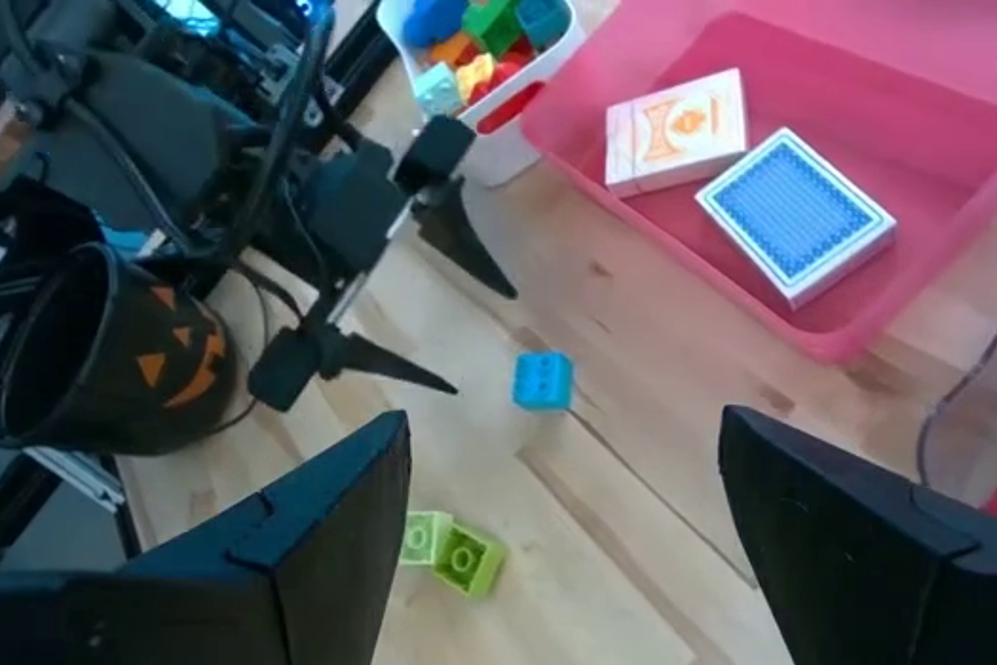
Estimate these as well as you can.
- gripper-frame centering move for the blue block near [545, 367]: right 0.5 centimeters, down 9.9 centimeters
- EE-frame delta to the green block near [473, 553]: left 3.8 centimeters, down 19.7 centimeters, forward 20.6 centimeters
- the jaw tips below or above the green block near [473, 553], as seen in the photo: above
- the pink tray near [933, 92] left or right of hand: right
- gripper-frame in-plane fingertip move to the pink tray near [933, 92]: right 22.5 centimeters, up 6.3 centimeters
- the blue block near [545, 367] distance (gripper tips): 28.1 centimeters
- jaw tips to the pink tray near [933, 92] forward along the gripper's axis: 28.1 centimeters
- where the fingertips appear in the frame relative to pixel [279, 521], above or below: above
